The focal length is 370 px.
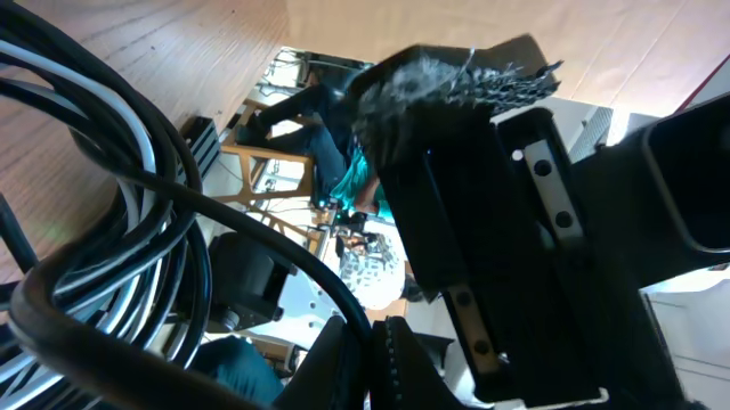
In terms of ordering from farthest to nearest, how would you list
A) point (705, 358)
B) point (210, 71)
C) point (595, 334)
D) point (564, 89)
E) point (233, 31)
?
point (705, 358)
point (564, 89)
point (233, 31)
point (210, 71)
point (595, 334)

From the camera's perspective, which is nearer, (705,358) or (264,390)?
(264,390)

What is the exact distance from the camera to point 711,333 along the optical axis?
2446mm

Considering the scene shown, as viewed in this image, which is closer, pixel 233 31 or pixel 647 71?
pixel 233 31

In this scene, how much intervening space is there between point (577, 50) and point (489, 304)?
2.329ft

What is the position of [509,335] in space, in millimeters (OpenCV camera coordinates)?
(50, 46, 131)

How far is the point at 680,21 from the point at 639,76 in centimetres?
10.3

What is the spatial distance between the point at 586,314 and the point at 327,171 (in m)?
1.966

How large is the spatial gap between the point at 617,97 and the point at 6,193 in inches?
35.55

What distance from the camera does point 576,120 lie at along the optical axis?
11.678ft

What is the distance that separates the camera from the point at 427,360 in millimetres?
69

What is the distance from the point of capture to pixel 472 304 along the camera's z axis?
0.465 feet

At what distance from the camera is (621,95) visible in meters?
0.719

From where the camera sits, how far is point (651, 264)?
0.120 meters

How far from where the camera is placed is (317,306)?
36.1 cm

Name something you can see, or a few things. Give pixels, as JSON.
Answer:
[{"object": "looped cables", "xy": [126, 195]}]

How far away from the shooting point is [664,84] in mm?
686

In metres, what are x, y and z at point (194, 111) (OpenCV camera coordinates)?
(-0.217, -0.119, 0.463)
